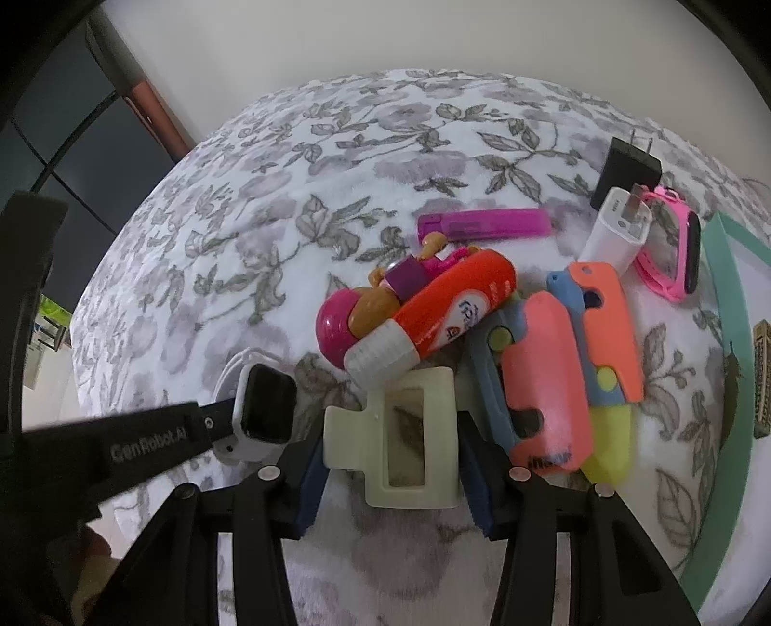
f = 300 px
### For my lab report, what is the width of the orange-and-white tube?
Roughly 2.2 centimetres.

### For this image, determine the depth of the orange-and-white tube.
Roughly 10.8 centimetres.

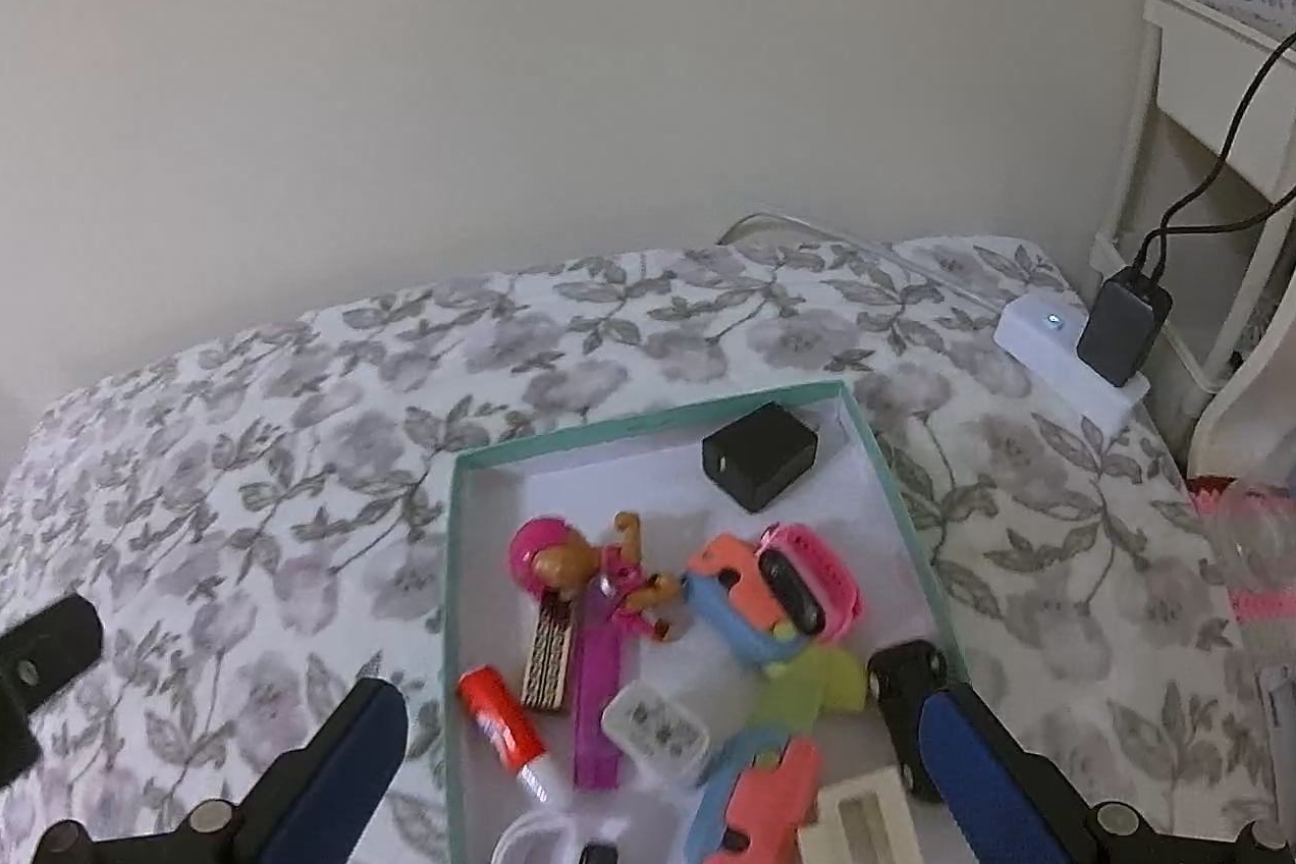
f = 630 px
### For my lab report, what is the width of the black charger cube near x=768, y=447?
Roughly 5.7 centimetres.

### For this image, determine the depth of the black toy car.
Roughly 25.2 centimetres.

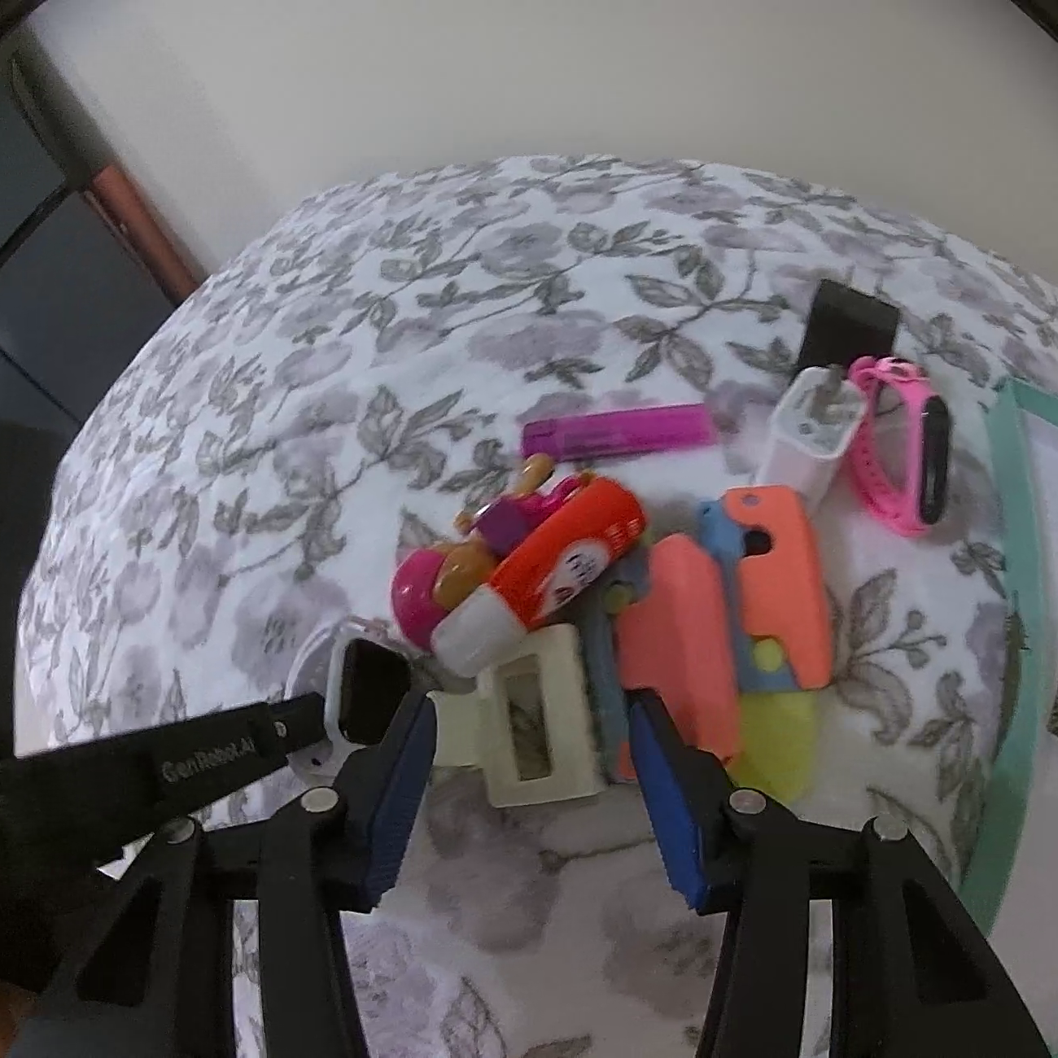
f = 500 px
### For this image, determine the depth of the orange-and-white tube.
Roughly 14.7 centimetres.

